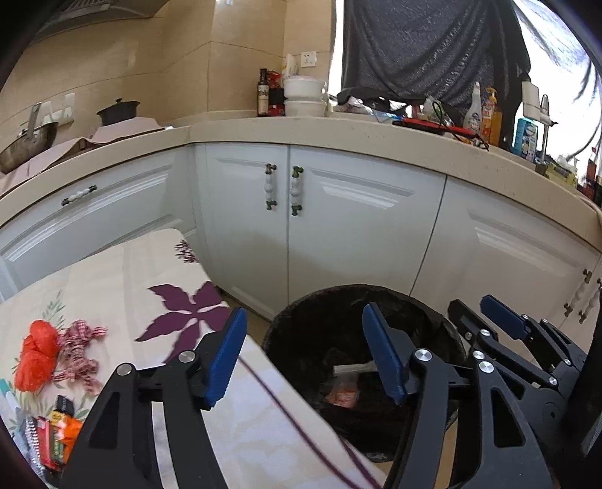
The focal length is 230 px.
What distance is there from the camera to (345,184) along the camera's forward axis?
459mm

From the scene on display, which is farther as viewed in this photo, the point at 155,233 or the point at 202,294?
the point at 155,233

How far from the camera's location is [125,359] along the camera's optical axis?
14.8 centimetres

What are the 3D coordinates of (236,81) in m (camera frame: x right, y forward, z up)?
(-0.279, 0.728, 0.702)

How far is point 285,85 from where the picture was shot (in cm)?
77.0

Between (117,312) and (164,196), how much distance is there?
0.562 metres

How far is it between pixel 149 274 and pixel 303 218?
380 millimetres

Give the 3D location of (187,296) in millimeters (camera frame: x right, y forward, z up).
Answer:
(-129, 228, -49)

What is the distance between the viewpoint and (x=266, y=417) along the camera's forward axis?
131mm

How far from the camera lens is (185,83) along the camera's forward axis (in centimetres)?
68.9

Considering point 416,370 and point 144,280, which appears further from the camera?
point 144,280

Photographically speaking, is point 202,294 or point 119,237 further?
point 119,237

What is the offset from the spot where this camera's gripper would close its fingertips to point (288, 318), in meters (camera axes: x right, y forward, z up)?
(-0.022, 0.181, -0.057)

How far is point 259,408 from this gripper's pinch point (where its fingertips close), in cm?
8.4

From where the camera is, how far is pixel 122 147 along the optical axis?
435 mm

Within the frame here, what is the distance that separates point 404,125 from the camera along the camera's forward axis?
600 millimetres

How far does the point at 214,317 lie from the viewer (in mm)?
207

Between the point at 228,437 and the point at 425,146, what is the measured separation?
44.0 cm

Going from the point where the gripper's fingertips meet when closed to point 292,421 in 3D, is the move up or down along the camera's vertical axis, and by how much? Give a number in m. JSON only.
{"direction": "down", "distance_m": 0.083}

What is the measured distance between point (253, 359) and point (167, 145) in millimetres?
684

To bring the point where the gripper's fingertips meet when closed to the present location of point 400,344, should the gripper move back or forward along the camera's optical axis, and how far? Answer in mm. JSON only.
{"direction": "back", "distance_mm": 47}

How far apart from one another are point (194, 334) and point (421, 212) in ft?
1.363

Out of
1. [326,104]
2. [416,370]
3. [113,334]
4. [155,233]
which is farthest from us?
[326,104]

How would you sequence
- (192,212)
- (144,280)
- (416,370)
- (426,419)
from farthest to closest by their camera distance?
1. (192,212)
2. (144,280)
3. (416,370)
4. (426,419)

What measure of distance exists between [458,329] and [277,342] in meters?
0.220

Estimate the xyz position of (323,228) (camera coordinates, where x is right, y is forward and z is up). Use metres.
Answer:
(0.044, 0.538, 0.057)

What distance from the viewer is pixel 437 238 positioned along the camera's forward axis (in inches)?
15.69
